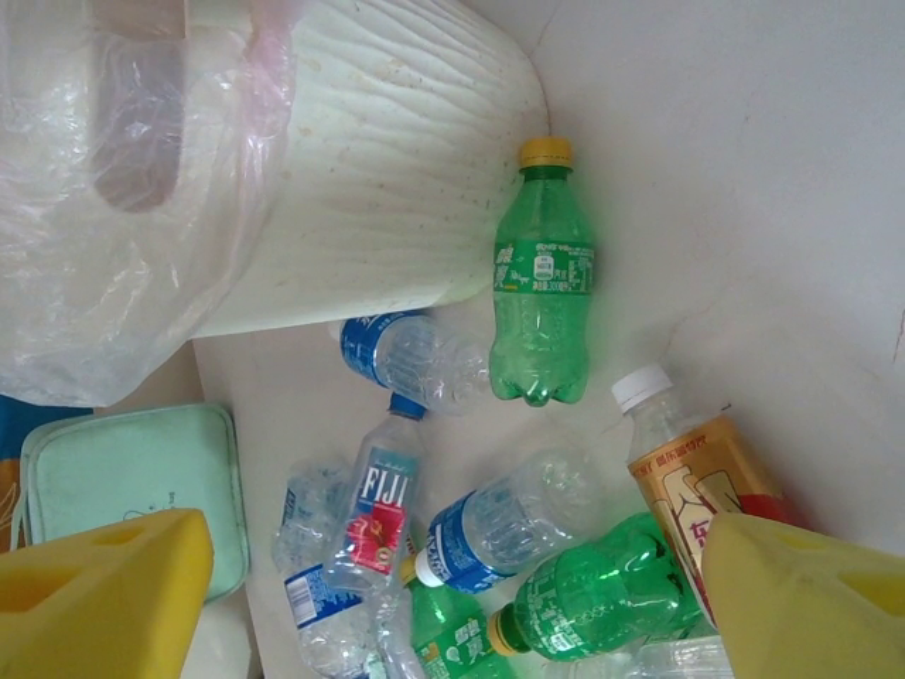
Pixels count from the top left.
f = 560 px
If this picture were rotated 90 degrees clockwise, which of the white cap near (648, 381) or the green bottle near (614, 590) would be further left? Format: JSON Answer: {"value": "the green bottle"}
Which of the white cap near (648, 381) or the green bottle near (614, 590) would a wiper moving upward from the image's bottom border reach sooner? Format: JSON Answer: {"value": "the green bottle"}
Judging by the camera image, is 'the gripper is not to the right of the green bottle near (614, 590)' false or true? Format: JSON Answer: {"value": "true"}
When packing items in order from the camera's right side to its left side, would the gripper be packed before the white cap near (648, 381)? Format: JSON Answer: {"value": "no"}
